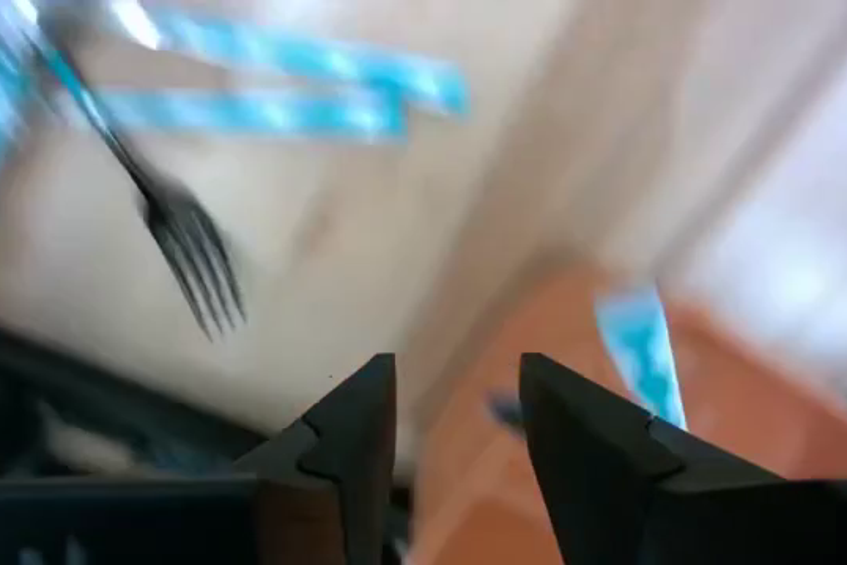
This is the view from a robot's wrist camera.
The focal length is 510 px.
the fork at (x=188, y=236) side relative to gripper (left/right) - left
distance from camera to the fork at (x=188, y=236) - 18.5 centimetres
